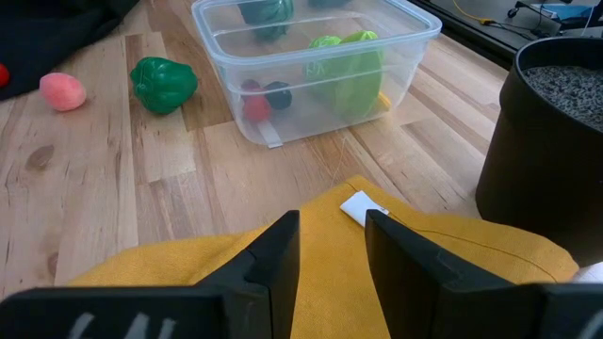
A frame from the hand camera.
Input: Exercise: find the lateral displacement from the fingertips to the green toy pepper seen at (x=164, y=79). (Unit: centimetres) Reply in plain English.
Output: The left/right gap between the gripper fingers and the green toy pepper seen at (x=164, y=79) measures 12.8 centimetres to the left.
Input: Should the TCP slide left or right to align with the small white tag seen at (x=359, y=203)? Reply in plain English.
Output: With respect to the fingers, the small white tag seen at (x=359, y=203) is located on the right.
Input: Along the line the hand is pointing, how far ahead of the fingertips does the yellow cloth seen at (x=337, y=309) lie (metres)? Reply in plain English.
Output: Along the tool axis, the yellow cloth seen at (x=337, y=309) sits beyond the tool tip by 0.030 metres.
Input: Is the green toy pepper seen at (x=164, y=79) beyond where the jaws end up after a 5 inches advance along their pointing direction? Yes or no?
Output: yes
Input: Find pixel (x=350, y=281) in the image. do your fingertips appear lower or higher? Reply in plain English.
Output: The fingertips are higher in the image.
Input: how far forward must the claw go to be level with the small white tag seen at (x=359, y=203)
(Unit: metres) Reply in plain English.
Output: The approach depth from the fingertips to the small white tag seen at (x=359, y=203) is about 0.079 metres.
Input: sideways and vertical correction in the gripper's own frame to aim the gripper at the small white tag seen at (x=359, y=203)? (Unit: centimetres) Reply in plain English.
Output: The alignment correction needed for the small white tag seen at (x=359, y=203) in the tool frame is 2.3 centimetres to the right and 3.2 centimetres down.
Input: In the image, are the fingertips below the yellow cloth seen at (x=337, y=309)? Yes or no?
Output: No.
